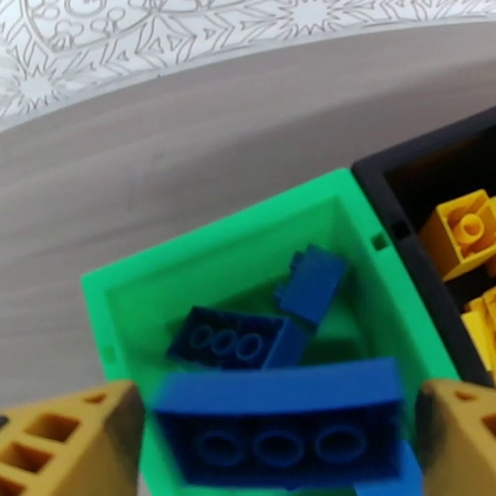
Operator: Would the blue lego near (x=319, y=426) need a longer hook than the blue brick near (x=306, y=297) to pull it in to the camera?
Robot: no
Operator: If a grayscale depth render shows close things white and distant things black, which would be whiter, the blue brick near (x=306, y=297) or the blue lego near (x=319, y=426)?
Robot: the blue lego
